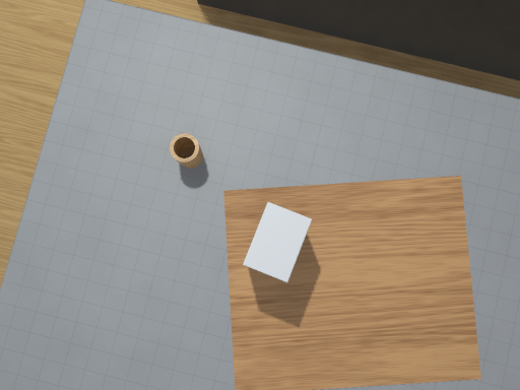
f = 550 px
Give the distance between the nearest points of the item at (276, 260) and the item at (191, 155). 9 centimeters.
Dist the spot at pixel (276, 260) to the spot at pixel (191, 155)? 15 centimeters.
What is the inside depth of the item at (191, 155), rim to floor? 5 centimeters.
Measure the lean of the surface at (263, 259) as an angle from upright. 90°.
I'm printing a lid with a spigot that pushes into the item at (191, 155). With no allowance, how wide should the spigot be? 2 centimeters.
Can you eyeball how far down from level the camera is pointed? 84°.
